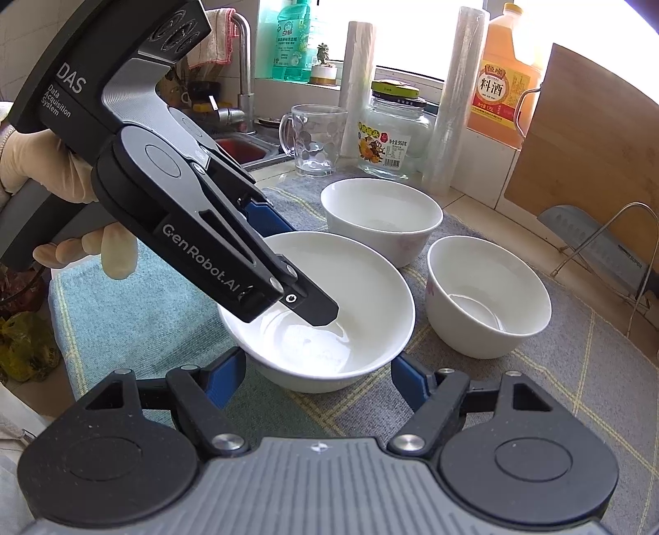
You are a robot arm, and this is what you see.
Operator: Find the sink and give the pixel.
Robot: [243, 148]
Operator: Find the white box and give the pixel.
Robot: white box not visible
